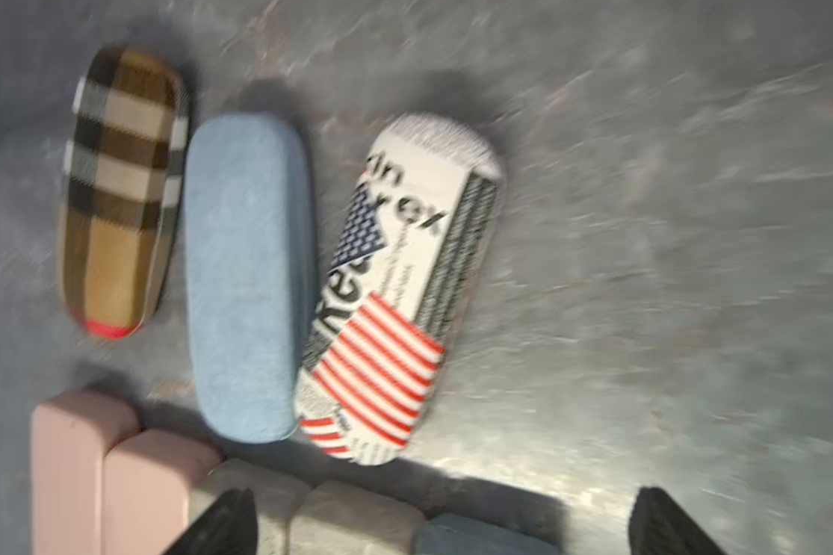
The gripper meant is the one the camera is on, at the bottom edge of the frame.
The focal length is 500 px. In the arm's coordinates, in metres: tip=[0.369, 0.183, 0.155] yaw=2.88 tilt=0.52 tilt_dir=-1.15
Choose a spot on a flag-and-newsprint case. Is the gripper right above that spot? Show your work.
Flag-and-newsprint case: pixel (406, 290)
Going straight down, the gripper lands at: (547, 332)
Offset right in the image ~ -0.053 m
Offset up in the image ~ 0.022 m
Image right, in the arm's axes = (cos(yaw), sin(yaw)) = (cos(2.88), sin(2.88)) = (-0.966, 0.259)
Image up, in the arm's axes = (-sin(yaw), cos(yaw)) = (-0.259, -0.966)
Move = offset right * image right + offset up * image up = -0.053 * (-0.966, 0.259) + 0.022 * (-0.259, -0.966) = (0.045, -0.035) m
New position = tip + move = (0.369, 0.183) + (0.045, -0.035) = (0.414, 0.148) m
Length of the move = sqrt(0.045**2 + (-0.035)**2) = 0.057 m
Lined up (within 0.02 m)? 0.057 >= 0.02, so no
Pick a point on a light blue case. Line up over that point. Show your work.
Light blue case: pixel (249, 279)
Going straight down, the gripper lands at: (547, 332)
Offset right in the image ~ -0.141 m
Offset up in the image ~ 0.020 m
Image right, in the arm's axes = (cos(yaw), sin(yaw)) = (cos(2.88), sin(2.88)) = (-0.966, 0.259)
Image up, in the arm's axes = (-sin(yaw), cos(yaw)) = (-0.259, -0.966)
Move = offset right * image right + offset up * image up = -0.141 * (-0.966, 0.259) + 0.020 * (-0.259, -0.966) = (0.131, -0.056) m
New position = tip + move = (0.369, 0.183) + (0.131, -0.056) = (0.500, 0.127) m
Length of the move = sqrt(0.131**2 + (-0.056)**2) = 0.142 m
Lined up to begin with (within 0.02 m)? 0.142 >= 0.02, so no
